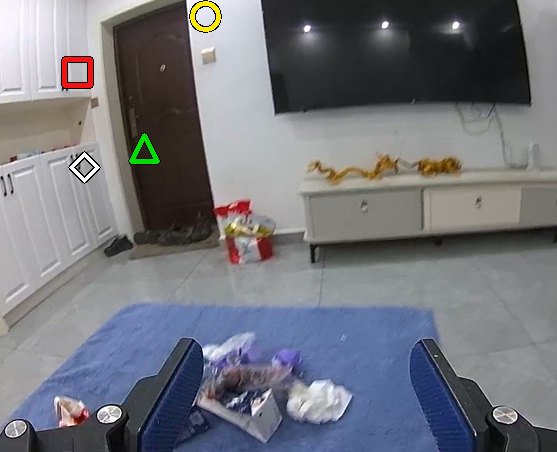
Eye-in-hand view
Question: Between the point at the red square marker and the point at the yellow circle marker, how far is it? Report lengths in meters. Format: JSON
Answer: {"result_m": 1.28}

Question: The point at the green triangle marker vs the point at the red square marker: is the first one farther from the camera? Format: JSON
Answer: {"result": true}

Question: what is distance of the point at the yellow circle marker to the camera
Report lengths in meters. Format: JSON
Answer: {"result_m": 1.86}

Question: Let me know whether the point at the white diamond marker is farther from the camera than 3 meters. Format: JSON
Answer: {"result": false}

